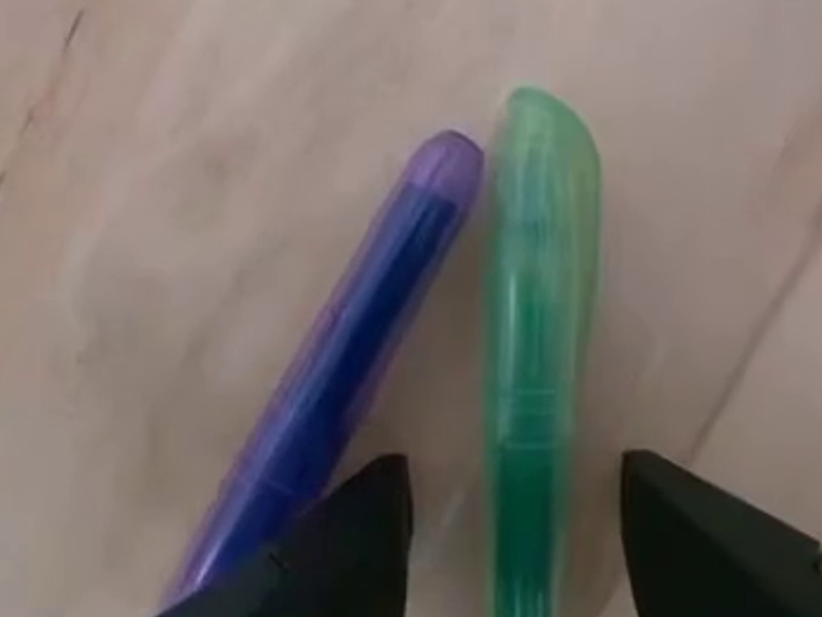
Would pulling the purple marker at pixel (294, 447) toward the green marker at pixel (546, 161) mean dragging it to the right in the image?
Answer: yes
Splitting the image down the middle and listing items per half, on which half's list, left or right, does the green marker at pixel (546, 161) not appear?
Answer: left
